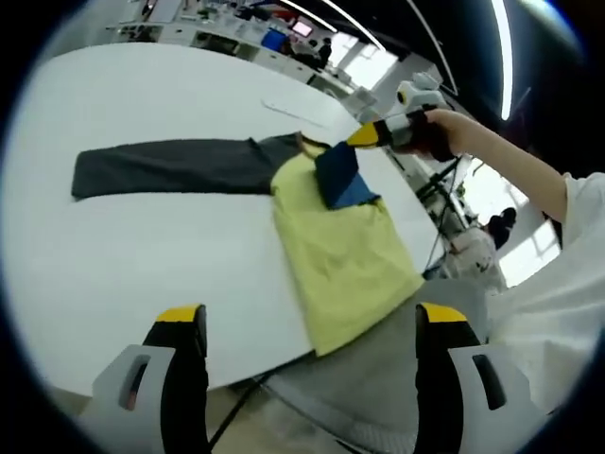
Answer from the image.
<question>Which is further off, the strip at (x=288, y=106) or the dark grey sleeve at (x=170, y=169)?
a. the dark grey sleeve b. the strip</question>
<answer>b</answer>
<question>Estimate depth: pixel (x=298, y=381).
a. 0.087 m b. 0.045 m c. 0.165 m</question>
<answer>c</answer>
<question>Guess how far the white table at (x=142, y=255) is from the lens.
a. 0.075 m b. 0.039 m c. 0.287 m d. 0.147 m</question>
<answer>d</answer>
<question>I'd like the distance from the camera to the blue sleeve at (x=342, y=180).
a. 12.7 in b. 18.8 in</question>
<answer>a</answer>
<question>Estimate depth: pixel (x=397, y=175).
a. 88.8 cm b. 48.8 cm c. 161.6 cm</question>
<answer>a</answer>
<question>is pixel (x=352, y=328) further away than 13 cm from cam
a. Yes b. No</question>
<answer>a</answer>
